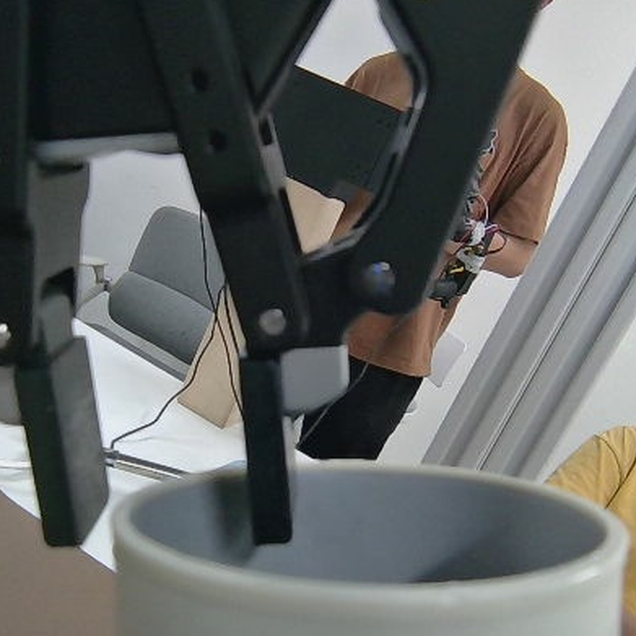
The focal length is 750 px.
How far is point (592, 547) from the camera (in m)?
0.138
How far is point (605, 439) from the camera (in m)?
1.292
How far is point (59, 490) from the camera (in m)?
0.141
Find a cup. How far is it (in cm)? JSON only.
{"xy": [438, 604], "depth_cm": 10.0}
